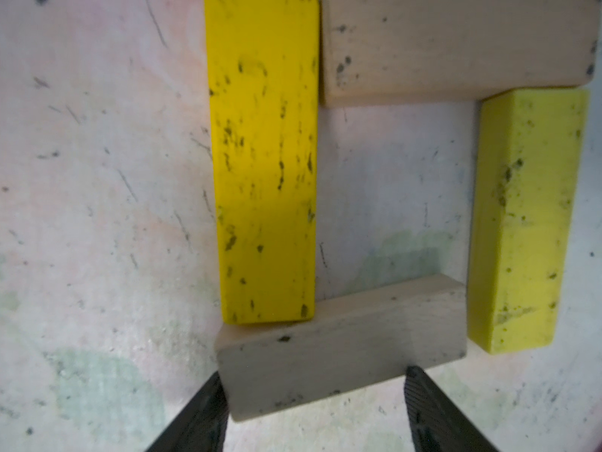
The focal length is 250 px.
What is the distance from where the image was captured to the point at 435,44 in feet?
0.243

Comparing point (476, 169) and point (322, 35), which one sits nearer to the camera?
point (322, 35)

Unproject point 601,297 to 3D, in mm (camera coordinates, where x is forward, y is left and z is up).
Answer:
(114, -144, -32)

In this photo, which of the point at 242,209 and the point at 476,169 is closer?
the point at 242,209

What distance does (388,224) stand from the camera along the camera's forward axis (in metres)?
0.096

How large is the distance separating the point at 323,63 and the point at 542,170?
8.1cm

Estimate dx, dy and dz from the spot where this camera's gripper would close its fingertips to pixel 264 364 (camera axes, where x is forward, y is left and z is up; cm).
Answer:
(-1.0, 1.6, 1.1)

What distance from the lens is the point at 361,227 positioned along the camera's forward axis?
0.095 meters

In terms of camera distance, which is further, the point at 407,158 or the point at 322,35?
the point at 407,158

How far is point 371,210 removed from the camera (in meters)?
0.094

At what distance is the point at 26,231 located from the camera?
8.4 centimetres

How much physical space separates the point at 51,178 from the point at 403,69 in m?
0.111

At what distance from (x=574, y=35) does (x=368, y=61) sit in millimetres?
67

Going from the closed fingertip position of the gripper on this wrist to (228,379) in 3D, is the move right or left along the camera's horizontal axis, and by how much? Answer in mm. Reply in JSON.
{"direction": "left", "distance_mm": 28}

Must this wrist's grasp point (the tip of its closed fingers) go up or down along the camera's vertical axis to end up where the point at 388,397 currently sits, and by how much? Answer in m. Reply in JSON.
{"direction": "down", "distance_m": 0.018}

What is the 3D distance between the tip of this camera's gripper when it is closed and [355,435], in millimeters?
44

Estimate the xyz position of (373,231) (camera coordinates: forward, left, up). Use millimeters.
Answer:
(96, -28, -2)

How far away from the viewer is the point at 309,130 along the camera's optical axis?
0.073 metres

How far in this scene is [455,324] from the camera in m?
0.091

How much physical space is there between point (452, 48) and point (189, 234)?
0.324 feet

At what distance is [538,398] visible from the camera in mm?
120

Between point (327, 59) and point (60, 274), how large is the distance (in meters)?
0.105

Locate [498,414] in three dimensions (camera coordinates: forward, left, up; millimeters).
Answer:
(119, -98, -87)

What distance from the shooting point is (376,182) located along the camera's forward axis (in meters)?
0.093
